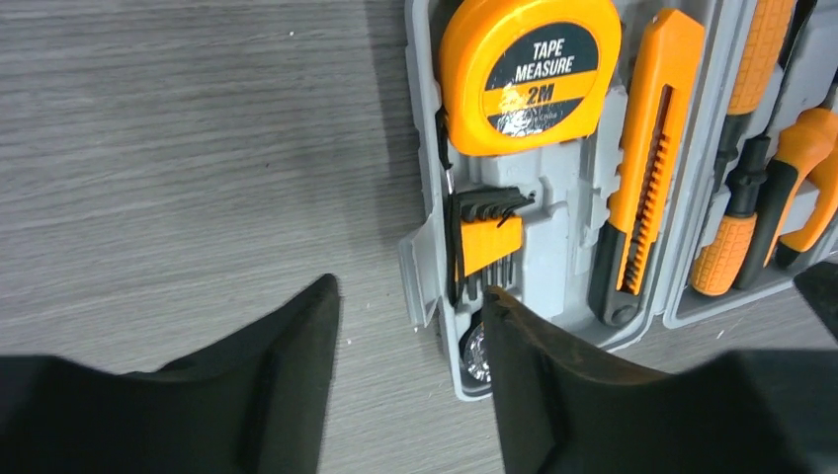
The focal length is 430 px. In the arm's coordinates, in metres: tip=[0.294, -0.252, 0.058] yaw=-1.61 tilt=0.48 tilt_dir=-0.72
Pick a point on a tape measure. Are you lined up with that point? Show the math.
Tape measure: at (528, 69)
Going straight down, the gripper lands at: (398, 268)
Gap right in the image ~ 0.042 m
Gap up in the image ~ 0.070 m
Image right, in the arm's axes = (cos(yaw), sin(yaw)) = (cos(-1.61), sin(-1.61)) = (-0.039, -0.999)
Image up, in the arm's axes = (-sin(yaw), cos(yaw)) = (0.999, -0.039)
Move = gap right * image right + gap up * image up = 0.042 * (-0.039, -0.999) + 0.070 * (0.999, -0.039) = (0.068, -0.045) m
New position = tip + move = (0.294, -0.252) + (0.068, -0.045) = (0.362, -0.297) m
Distance to move = sqrt(0.068**2 + (-0.045)**2) = 0.082 m
Lined up (within 0.02 m)? 0.082 >= 0.02, so no
